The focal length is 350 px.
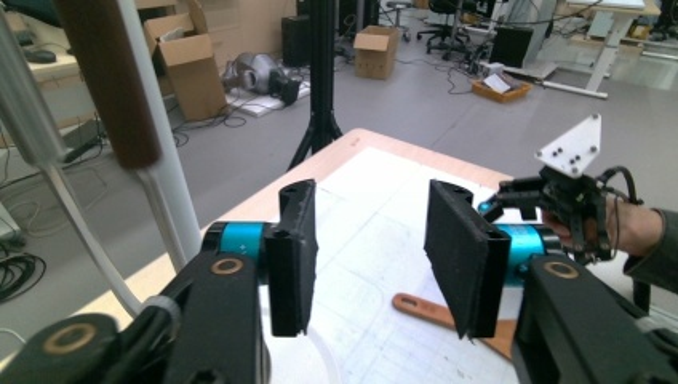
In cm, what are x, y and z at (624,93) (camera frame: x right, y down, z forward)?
(250.9, -86.0, 302.9)

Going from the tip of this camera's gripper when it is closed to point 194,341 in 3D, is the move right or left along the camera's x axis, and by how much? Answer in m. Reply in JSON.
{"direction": "left", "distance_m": 0.031}

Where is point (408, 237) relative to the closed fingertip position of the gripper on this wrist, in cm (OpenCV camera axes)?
(10.0, 6.6, 43.9)

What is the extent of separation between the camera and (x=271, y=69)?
8.373 feet

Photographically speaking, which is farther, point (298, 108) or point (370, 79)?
point (370, 79)

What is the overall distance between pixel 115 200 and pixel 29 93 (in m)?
1.72

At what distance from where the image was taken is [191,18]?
2.33m

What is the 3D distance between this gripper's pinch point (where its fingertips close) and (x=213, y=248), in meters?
0.05

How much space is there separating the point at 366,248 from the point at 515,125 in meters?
2.29

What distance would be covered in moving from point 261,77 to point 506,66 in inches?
91.71

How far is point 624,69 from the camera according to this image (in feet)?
11.77

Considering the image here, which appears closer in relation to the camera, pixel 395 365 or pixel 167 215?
pixel 167 215

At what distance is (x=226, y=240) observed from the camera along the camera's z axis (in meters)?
0.08

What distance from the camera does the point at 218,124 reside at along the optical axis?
2.27 m

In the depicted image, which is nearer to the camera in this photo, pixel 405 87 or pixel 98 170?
pixel 98 170

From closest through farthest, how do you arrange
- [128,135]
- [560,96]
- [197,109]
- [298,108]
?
1. [128,135]
2. [197,109]
3. [298,108]
4. [560,96]

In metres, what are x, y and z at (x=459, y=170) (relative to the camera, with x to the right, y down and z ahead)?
(0.254, -0.044, 0.732)

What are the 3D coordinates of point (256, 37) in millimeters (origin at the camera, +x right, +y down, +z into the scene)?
(-732, -1362, 3065)

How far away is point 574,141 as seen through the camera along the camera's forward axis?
0.37 metres

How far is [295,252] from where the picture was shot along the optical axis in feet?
0.24

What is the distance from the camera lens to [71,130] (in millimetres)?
2079

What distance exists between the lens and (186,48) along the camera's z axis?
1.97 metres

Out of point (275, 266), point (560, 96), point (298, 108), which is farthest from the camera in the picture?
point (560, 96)

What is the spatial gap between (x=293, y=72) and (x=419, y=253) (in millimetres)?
2669

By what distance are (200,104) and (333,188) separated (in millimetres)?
1943

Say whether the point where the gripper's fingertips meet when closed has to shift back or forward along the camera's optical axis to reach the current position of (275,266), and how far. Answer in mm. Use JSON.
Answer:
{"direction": "back", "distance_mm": 38}

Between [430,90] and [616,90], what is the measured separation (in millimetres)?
1709
